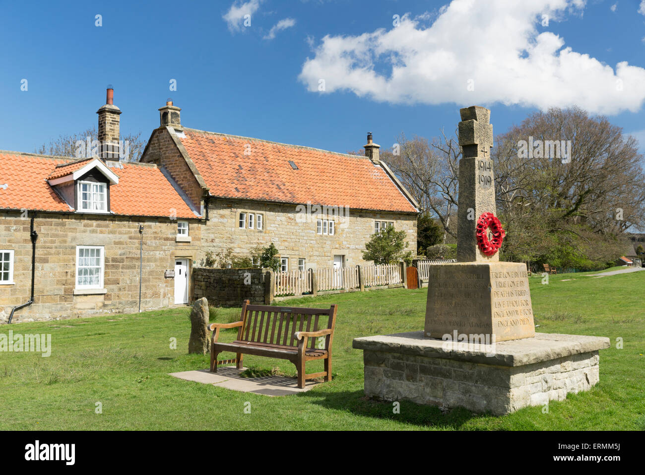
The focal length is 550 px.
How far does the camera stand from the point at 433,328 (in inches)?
287

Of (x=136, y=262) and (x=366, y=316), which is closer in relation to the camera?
(x=366, y=316)

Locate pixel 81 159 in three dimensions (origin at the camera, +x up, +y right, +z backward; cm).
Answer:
(314, -967, -2202)

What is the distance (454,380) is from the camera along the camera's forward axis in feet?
20.9

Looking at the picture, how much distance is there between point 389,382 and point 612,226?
42.4 metres

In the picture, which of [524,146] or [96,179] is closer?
[96,179]

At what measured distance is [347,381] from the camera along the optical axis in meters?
8.36

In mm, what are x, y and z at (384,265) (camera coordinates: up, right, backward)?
(-1457, 3208, -28297)

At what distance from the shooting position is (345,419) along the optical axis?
6.35m

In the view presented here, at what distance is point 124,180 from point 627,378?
70.9 feet

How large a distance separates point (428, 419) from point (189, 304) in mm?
19652

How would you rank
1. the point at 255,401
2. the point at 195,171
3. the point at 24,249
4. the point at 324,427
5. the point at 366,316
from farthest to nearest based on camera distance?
the point at 195,171 → the point at 24,249 → the point at 366,316 → the point at 255,401 → the point at 324,427

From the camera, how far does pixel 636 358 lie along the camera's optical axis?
29.5 ft

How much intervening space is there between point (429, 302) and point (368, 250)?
2367 centimetres

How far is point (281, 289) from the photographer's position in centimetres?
2309

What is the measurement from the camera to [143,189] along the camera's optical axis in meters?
24.6

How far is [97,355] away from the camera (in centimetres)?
1112

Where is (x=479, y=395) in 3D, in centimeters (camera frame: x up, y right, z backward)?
(-176, 175, -612)

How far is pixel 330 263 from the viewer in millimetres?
30109

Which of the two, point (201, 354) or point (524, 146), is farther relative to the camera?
point (524, 146)

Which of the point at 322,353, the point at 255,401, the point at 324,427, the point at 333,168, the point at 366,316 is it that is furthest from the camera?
the point at 333,168

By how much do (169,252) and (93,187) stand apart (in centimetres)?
418
